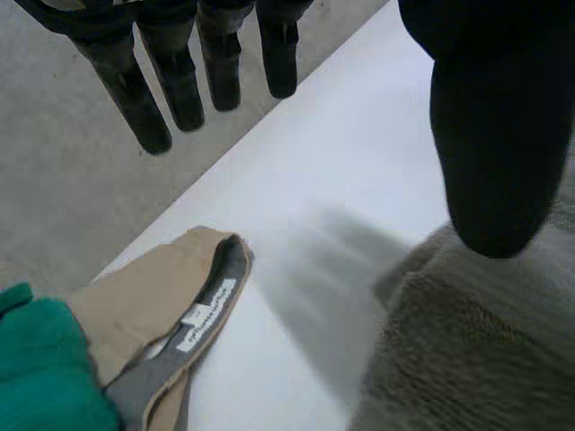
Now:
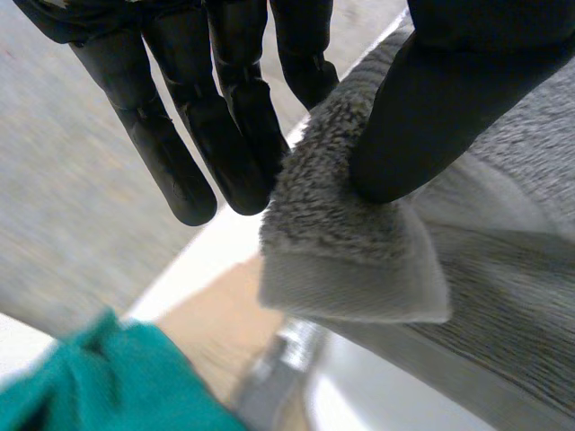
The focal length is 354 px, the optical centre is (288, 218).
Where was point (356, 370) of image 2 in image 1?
[240, 359]
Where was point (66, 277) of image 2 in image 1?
[10, 255]
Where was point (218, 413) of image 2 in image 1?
[89, 394]
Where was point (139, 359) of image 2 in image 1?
[24, 334]
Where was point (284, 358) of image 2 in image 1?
[177, 343]
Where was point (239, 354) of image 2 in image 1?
[135, 336]
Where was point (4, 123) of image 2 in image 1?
out of view
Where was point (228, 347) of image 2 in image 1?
[127, 329]
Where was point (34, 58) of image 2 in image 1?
out of view
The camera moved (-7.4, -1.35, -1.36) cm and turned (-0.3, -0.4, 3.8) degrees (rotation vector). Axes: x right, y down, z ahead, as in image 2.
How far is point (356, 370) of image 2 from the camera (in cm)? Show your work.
In image 1: (240, 359)
Lens distortion: small
Without the rotation = (240, 359) rotated by (0.3, 0.4, -3.8) degrees = (252, 360)
Parallax in x = 252 − 356 = -104 px
Pixels from centre = 252 − 288 = -36 px
Depth = (focal length × move right − pixels from centre × move ahead) / parallax = (354 × (-7.4) − (-36) × (-1.36)) / (-104) = (-2619.6 − 48.96) / (-104) = -2668.56 / (-104) = 25.7 cm
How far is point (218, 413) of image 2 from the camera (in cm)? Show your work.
In image 1: (89, 394)
Lens distortion: small
Without the rotation = (89, 394) rotated by (0.3, 0.4, -3.8) degrees = (105, 404)
Parallax in x = 105 − 218 = -113 px
Pixels from centre = 105 − 288 = -183 px
Depth = (focal length × move right − pixels from centre × move ahead) / parallax = (354 × (-7.4) − (-183) × (-1.36)) / (-113) = (-2619.6 − 248.88) / (-113) = -2868.48 / (-113) = 25.4 cm
